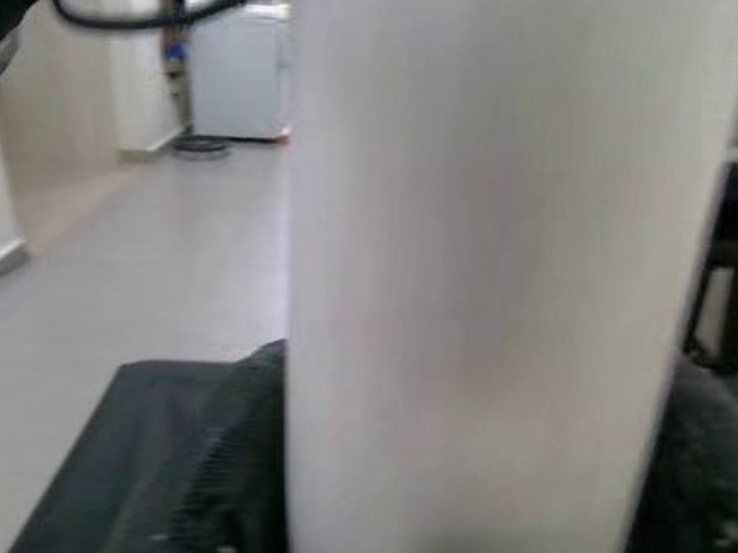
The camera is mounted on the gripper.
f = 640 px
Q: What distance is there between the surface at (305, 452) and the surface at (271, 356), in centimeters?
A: 2.0 centimeters
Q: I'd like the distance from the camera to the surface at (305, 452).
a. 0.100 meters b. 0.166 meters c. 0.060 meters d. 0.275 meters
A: c
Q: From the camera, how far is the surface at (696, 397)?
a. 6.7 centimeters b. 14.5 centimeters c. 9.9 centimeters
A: a
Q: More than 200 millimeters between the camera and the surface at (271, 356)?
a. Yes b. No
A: b
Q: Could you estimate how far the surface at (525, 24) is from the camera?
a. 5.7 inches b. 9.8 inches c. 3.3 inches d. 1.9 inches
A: d
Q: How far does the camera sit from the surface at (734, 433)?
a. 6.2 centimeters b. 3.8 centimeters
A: a
